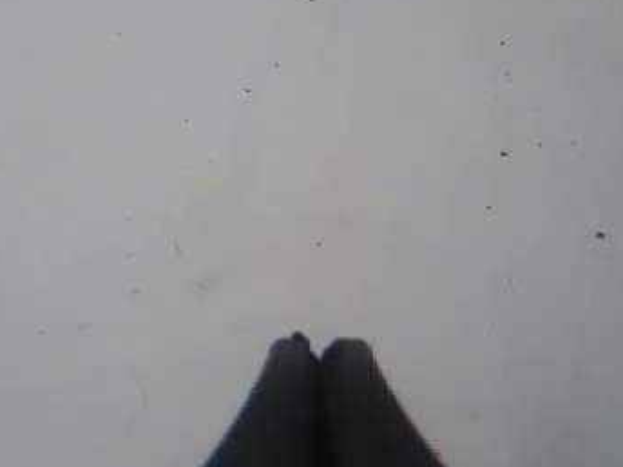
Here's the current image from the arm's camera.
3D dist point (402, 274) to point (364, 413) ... 15.8 centimetres
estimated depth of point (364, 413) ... 9.6 centimetres
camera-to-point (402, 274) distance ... 25.2 centimetres
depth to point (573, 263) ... 24.6 centimetres
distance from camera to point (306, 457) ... 8.9 centimetres
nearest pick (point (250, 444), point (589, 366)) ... point (250, 444)
